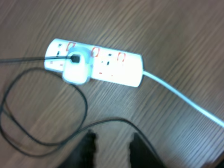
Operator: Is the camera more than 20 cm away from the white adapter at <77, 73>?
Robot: Yes.
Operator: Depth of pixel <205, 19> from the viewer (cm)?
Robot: 30.2 cm.
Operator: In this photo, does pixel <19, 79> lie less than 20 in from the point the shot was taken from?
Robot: Yes.
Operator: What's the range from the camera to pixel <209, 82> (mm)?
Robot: 305 mm.
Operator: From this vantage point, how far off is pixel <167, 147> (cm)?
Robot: 32.3 cm.
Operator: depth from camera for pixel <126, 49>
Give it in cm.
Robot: 32.7 cm.
